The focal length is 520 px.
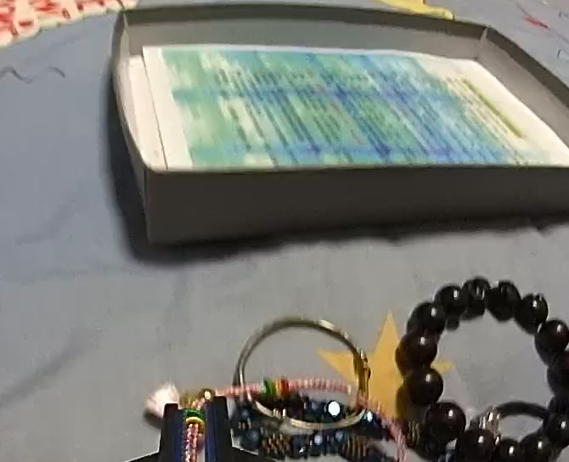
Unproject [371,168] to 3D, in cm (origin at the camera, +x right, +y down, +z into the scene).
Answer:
(3.4, -2.5, 20.3)

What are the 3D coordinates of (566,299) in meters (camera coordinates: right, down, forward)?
(0.136, 0.028, 0.223)

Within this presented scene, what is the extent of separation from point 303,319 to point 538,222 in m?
0.15

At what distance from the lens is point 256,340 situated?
0.581 feet

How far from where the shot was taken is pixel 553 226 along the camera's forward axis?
26.0 cm

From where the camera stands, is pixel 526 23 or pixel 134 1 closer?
pixel 134 1

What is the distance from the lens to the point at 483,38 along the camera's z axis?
0.40 metres

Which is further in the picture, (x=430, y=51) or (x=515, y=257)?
(x=430, y=51)

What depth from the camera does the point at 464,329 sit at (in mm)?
203

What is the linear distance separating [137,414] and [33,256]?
81 mm

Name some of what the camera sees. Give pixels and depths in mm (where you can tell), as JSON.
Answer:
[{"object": "dark blue beaded bracelet", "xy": [331, 443]}, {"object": "open grey box", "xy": [367, 205], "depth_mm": 217}, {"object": "big black bead bracelet", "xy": [487, 374]}, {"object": "pink cord bracelet", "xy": [307, 382]}]

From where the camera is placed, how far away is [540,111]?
1.162 ft

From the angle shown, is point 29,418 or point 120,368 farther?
point 120,368

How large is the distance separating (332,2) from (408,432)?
1.336ft

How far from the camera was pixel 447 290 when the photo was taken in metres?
0.20

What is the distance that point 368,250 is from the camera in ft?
0.72

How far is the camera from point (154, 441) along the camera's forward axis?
14.2 centimetres

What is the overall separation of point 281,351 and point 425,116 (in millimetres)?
206
